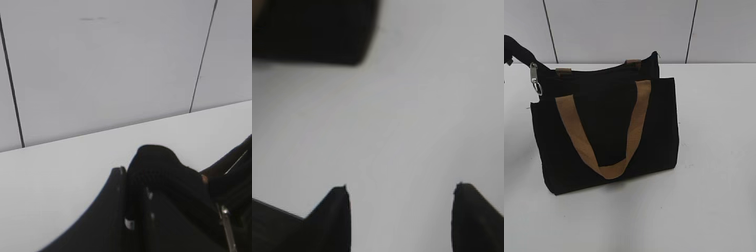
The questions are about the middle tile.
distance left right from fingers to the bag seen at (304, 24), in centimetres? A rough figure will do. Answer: It comes to 9 cm to the left.
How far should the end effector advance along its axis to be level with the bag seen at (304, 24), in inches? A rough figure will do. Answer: Roughly 11 in.
